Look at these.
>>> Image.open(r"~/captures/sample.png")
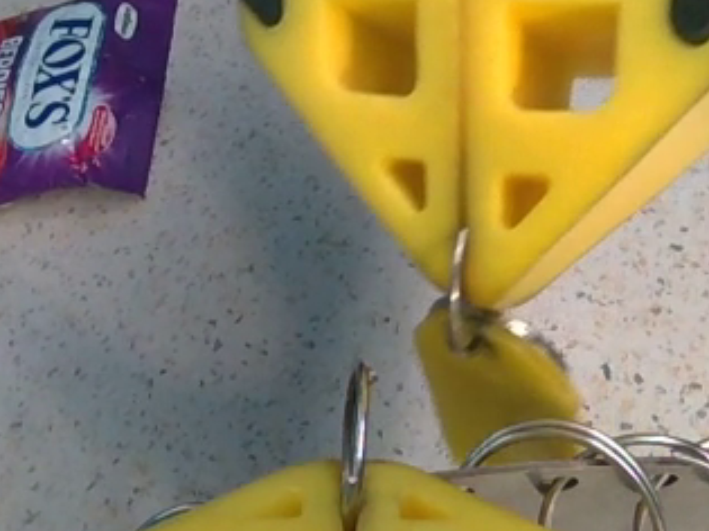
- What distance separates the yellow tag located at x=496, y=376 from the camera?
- That's 0.111 m.
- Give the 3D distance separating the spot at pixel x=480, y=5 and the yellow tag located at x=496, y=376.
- 0.049 m or so.
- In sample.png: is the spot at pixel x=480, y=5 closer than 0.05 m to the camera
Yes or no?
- no
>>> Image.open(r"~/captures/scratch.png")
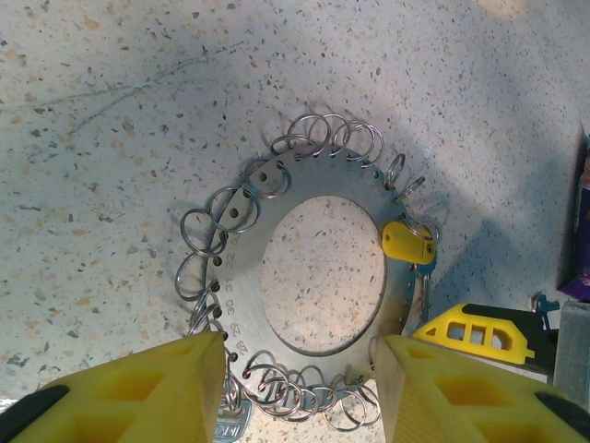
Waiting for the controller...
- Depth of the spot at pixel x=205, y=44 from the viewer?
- Around 0.160 m.
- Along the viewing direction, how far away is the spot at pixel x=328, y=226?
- Maybe 0.197 m.
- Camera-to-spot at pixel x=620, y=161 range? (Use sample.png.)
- It's roughly 0.080 m from the lens.
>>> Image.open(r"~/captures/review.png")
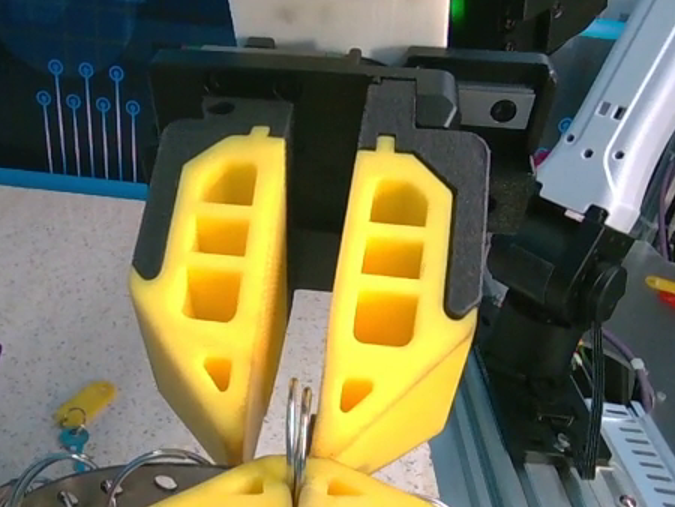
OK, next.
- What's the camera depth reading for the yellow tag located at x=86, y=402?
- About 0.384 m from the camera.
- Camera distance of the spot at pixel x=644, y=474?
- It's roughly 0.408 m from the lens.
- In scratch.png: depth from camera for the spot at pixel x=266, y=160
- 0.177 m from the camera.
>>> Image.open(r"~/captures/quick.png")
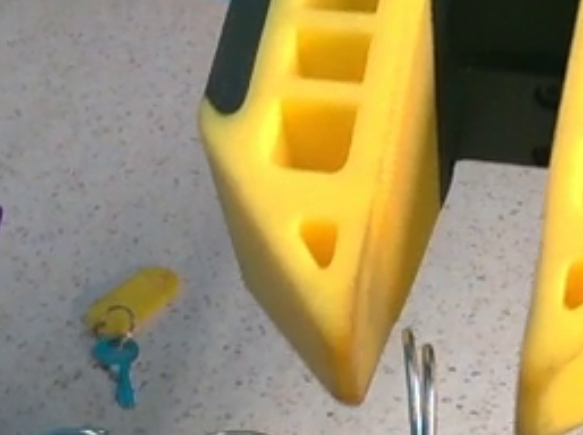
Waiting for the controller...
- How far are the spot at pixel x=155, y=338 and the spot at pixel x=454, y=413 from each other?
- Approximately 0.131 m.
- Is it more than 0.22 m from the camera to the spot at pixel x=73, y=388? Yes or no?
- yes
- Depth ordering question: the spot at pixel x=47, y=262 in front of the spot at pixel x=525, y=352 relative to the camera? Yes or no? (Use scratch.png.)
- yes
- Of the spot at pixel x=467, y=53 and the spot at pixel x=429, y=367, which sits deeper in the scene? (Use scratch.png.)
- The spot at pixel x=467, y=53 is the farther one.
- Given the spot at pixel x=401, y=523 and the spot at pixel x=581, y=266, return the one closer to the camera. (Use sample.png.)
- Looks like the spot at pixel x=401, y=523.
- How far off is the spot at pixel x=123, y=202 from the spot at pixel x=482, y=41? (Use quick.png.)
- The distance is about 0.336 m.
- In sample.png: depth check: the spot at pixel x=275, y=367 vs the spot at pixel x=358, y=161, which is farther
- the spot at pixel x=275, y=367
